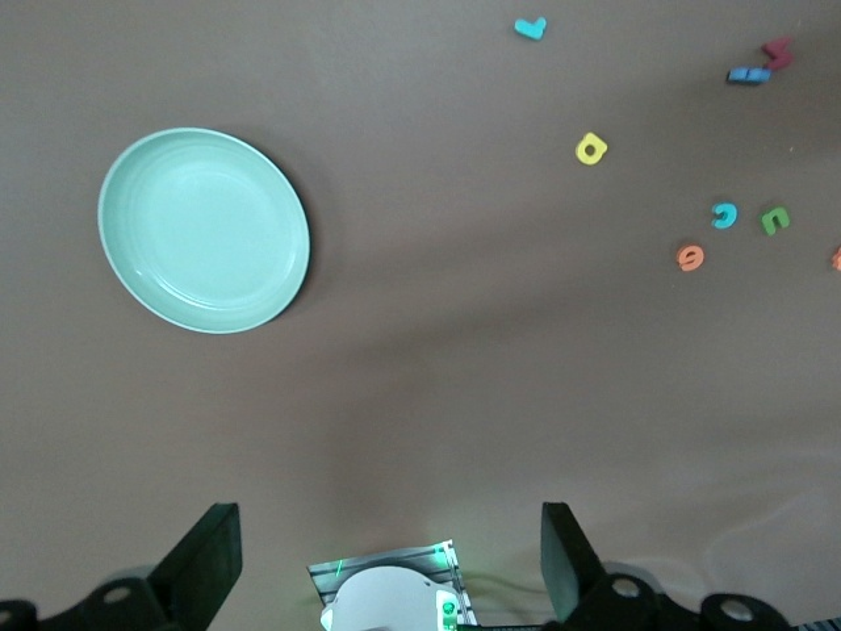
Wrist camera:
the green plate near (205, 235) vert. offset from the gripper axis, wrist cam (inches; positive means up) = 5
the green plate near (205, 235) L/R of the jaws = left
TCP advance needed to reach the green plate near (205, 235) (inches) = 14
